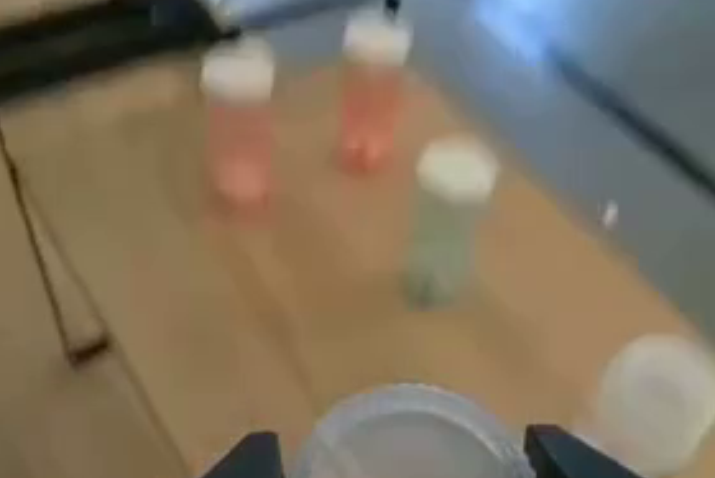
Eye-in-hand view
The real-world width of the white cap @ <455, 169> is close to 2.8cm.
